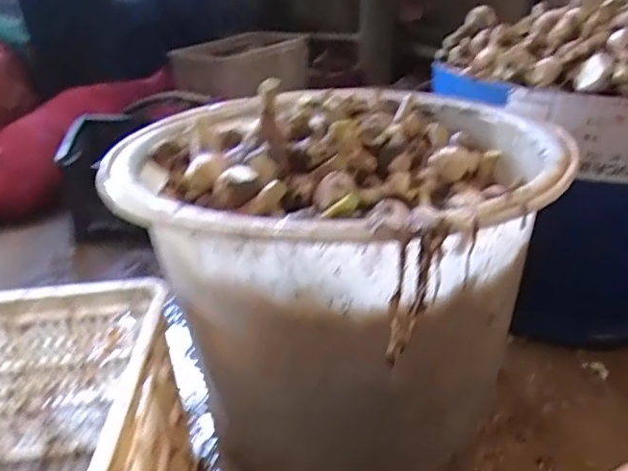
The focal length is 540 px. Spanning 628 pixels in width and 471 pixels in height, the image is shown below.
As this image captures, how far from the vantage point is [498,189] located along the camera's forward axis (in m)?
0.82

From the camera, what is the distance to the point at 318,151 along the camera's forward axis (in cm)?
78.2

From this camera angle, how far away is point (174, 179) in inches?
32.20

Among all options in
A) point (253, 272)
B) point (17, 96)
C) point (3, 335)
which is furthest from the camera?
point (17, 96)

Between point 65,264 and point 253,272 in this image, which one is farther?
point 65,264

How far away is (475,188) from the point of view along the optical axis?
815mm

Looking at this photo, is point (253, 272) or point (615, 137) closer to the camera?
point (253, 272)

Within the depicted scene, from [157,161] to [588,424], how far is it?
2.576 feet

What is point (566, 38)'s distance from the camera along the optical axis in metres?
0.86

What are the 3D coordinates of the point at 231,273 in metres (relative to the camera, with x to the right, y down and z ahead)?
(-0.091, 0.043, 0.604)

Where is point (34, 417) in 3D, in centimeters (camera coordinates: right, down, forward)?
(-41.7, 27.3, 82.0)

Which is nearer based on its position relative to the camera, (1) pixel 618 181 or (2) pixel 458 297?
(2) pixel 458 297

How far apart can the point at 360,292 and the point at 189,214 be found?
199 mm

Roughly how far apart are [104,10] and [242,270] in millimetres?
1692

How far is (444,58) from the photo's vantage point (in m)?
1.15

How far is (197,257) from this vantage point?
0.62m

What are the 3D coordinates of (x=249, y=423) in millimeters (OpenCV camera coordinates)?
(-89, 261, 745)

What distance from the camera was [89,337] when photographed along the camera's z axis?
763mm

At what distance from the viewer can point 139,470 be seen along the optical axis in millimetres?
569

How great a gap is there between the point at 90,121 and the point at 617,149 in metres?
1.23

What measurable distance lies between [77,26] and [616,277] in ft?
6.11

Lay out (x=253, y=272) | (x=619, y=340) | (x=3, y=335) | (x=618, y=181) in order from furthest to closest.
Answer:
(x=619, y=340) → (x=618, y=181) → (x=3, y=335) → (x=253, y=272)

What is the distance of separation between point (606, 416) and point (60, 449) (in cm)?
86.1
